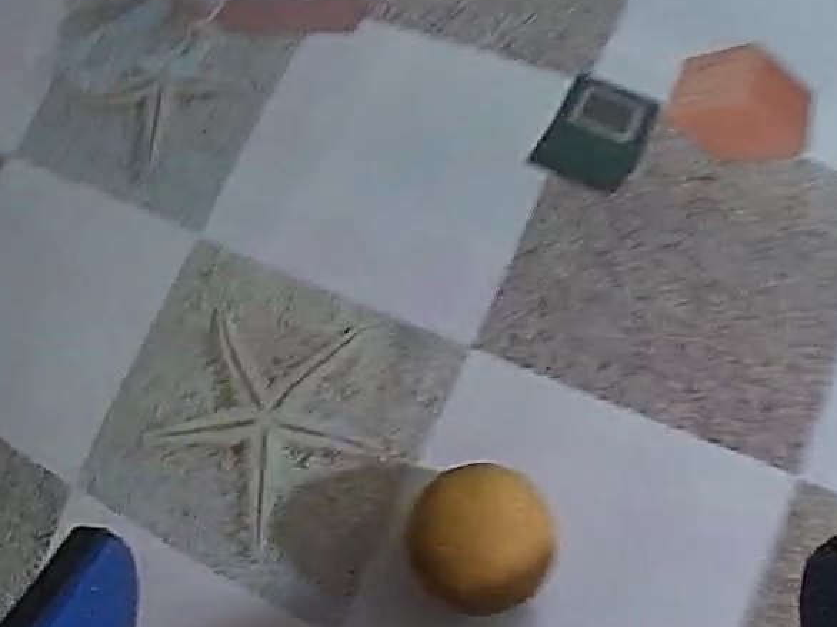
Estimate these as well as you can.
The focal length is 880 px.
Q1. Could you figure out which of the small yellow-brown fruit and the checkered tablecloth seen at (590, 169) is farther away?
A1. The checkered tablecloth.

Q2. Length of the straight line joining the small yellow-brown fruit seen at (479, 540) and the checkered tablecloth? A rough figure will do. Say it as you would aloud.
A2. Eight centimetres.

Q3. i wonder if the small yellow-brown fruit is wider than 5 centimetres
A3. No.

